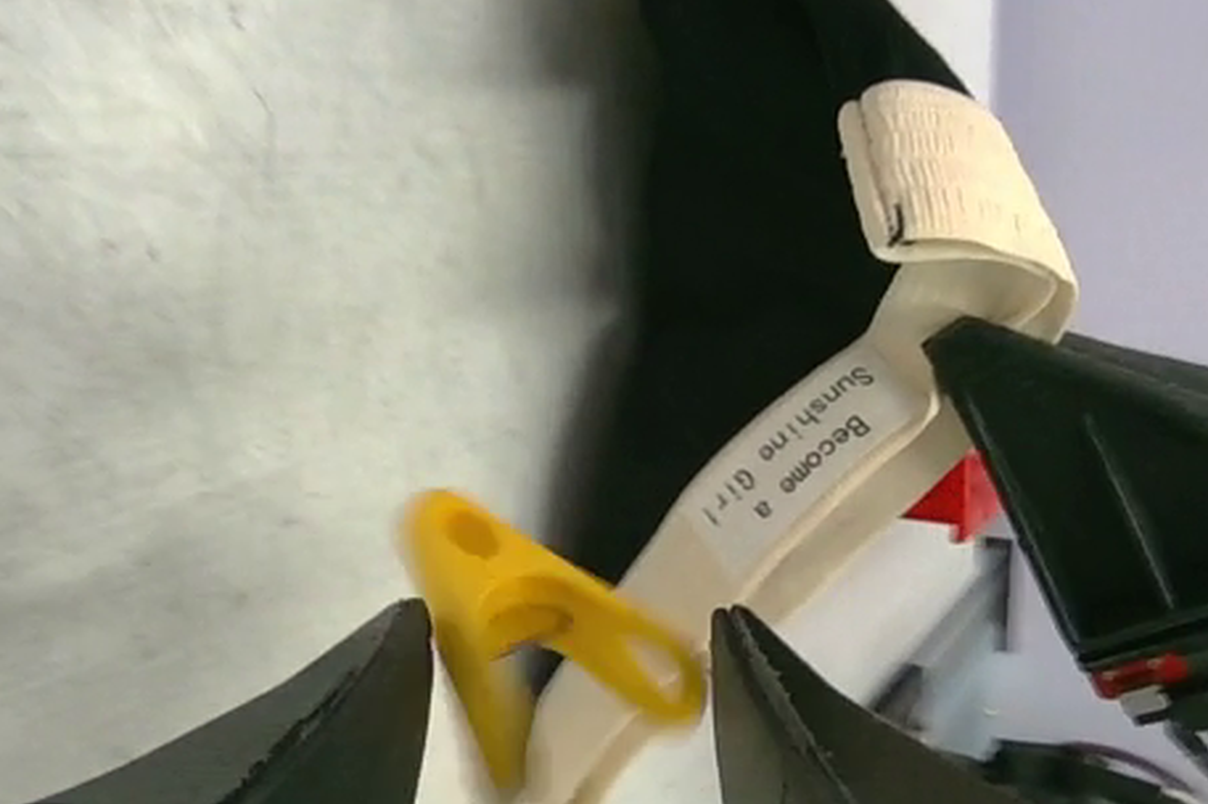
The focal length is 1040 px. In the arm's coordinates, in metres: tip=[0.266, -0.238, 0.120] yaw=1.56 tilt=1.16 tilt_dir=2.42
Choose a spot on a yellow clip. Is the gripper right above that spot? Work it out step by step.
Yellow clip: at (500, 596)
Spot straight below the gripper: (490, 609)
Gap right in the image ~ 0.002 m
Gap up in the image ~ 0.002 m
Image right, in the arm's axes = (cos(yaw), sin(yaw)) = (cos(1.56), sin(1.56)) = (0.011, 1.000)
Image up, in the arm's axes = (-sin(yaw), cos(yaw)) = (-1.000, 0.011)
Move = gap right * image right + gap up * image up = 0.002 * (0.011, 1.000) + 0.002 * (-1.000, 0.011) = (-0.002, 0.002) m
New position = tip + move = (0.266, -0.238) + (-0.002, 0.002) = (0.264, -0.236) m
Distance to move = sqrt((-0.002)**2 + 0.002**2) = 0.003 m
Lined up (within 0.02 m)? 0.003 < 0.02, so yes
